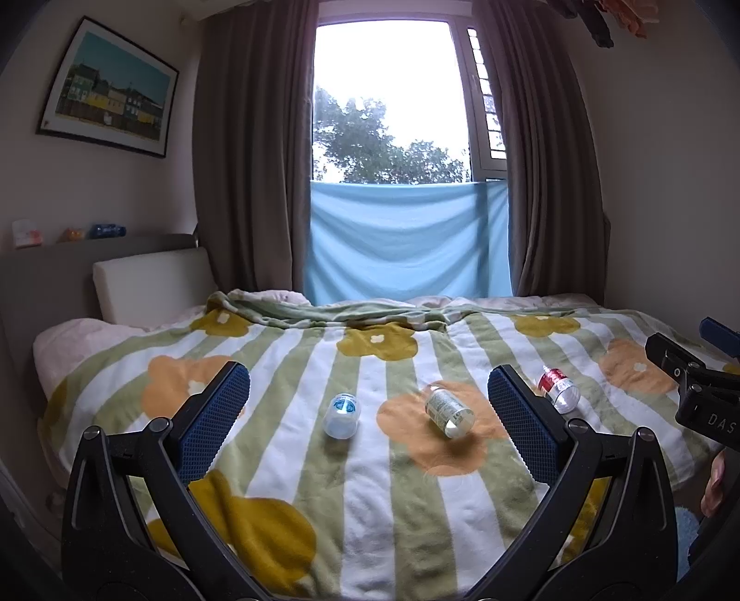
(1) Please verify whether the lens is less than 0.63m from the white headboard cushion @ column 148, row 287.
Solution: no
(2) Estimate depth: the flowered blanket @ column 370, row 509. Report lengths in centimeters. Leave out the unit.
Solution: 29
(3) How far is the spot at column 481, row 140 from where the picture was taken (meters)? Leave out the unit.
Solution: 1.32
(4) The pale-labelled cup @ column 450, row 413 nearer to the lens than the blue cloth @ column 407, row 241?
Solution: yes
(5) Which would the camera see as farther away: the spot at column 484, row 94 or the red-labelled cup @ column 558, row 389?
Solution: spot at column 484, row 94
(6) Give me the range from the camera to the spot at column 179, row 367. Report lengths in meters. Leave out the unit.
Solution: 0.55
